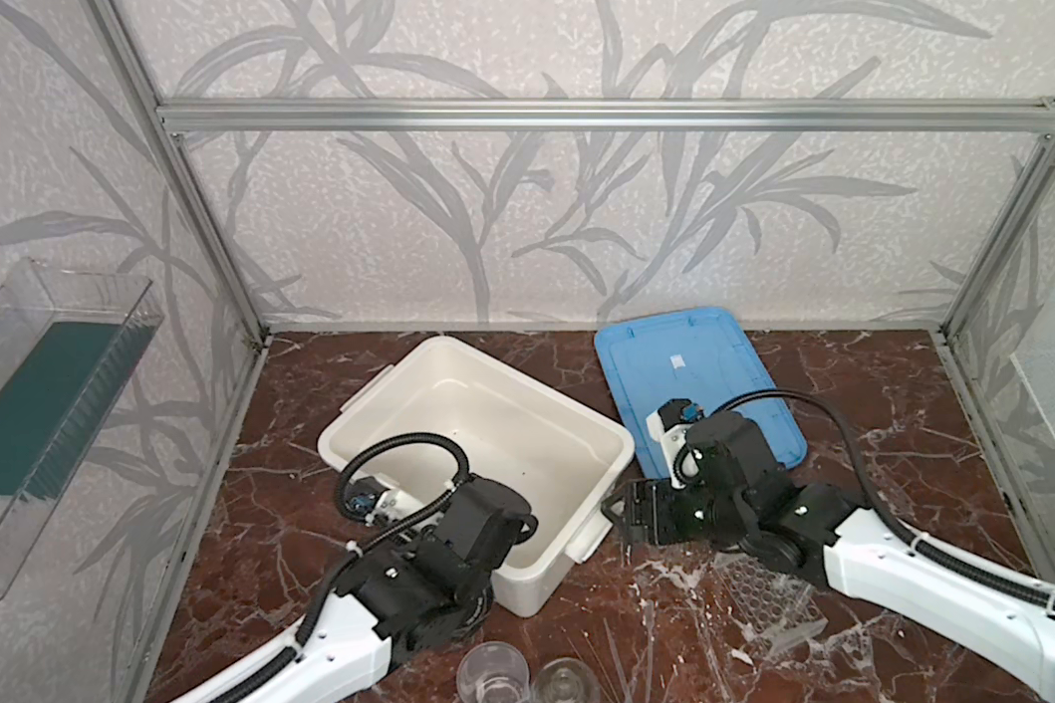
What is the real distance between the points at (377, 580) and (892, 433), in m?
0.836
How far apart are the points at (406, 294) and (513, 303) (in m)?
0.179
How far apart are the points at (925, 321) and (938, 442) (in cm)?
27.8
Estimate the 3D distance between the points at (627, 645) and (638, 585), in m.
0.079
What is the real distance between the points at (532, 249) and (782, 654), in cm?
69.0
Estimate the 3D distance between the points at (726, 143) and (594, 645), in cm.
69.8
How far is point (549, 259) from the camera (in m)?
1.179
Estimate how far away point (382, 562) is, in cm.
58.2
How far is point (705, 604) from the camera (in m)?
0.927
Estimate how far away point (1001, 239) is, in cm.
111.4
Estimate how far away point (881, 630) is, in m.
0.908
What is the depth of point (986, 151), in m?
1.034
